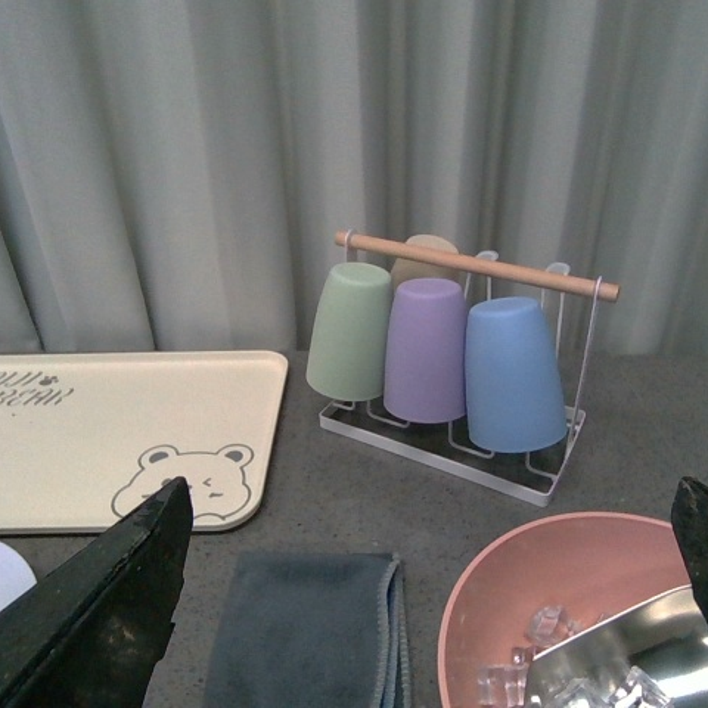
how far should the hand go to the side and up or down to be in front of the metal bowl seen at column 637, row 665
Report lengths in centimetres. Answer: Aligning the claw with the metal bowl seen at column 637, row 665 in the gripper's own frame takes 13.6cm to the right and 23.2cm down.
How far across, left or right, is the wooden handle seen at column 475, row 266 from the jaws in centimetres? Answer: For the fingers to line up with the wooden handle seen at column 475, row 266, the hand should shift 8.1cm to the right.
Where does the pink bowl seen at column 549, row 577 sit, left or right, with respect to the gripper? Answer: From the hand's current position, the pink bowl seen at column 549, row 577 is to the right.
how far ahead of the gripper tips is the metal bowl seen at column 637, row 665 along its axis
Report lengths in centimetres. Answer: The approach-axis offset between the TCP and the metal bowl seen at column 637, row 665 is 11.6cm.
Tell me the along-axis distance from the gripper's tips to the pink bowl seen at column 549, row 577. Report lengths in centimetres. Answer: Looking down the gripper's axis, the fingertips are behind the pink bowl seen at column 549, row 577 by 16.3cm.
Ignoring left-right and up-down, how far ahead of the fingers along the tool axis is the wooden handle seen at column 475, row 266 in centimetres? Answer: The fingertips would come level with the wooden handle seen at column 475, row 266 after a forward move of 41.2cm.
